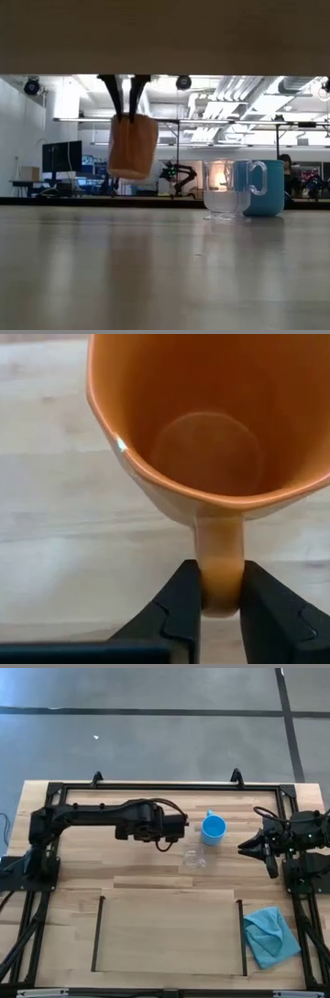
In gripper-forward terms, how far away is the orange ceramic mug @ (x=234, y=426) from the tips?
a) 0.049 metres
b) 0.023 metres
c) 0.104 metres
a)
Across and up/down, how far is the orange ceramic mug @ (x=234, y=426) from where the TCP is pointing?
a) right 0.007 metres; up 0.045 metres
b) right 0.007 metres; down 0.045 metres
a)
